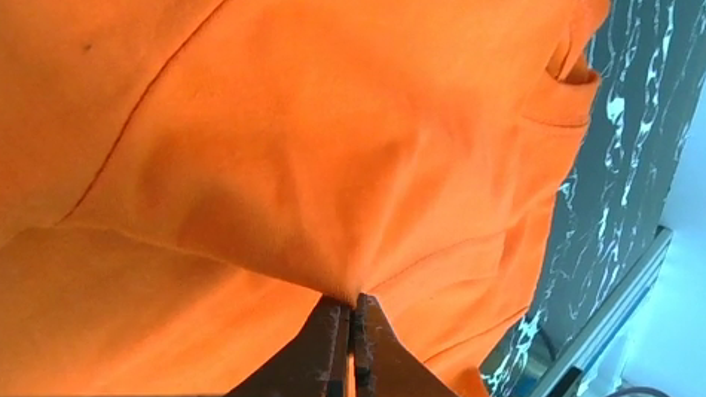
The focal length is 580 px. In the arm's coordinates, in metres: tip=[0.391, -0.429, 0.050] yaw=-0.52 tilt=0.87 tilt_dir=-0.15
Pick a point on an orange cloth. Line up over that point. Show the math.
Orange cloth: at (198, 97)
Going straight down, the gripper lands at: (293, 264)
Error right in the image ≈ -0.024 m
Error up in the image ≈ 0.056 m
Image right, in the arm's axes = (cos(yaw), sin(yaw)) = (cos(-0.52), sin(-0.52)) = (0.868, -0.497)
Image up, in the arm's axes = (-sin(yaw), cos(yaw)) = (0.497, 0.868)
Move = error right × image right + error up × image up = -0.024 × (0.868, -0.497) + 0.056 × (0.497, 0.868) = (0.007, 0.061) m
Goal = tip + move = (0.391, -0.429) + (0.007, 0.061) = (0.398, -0.368) m
Length of the move = √(0.007² + 0.061²) = 0.061 m
Lined up already (within 0.02 m)? 0.061 ≥ 0.02, so no
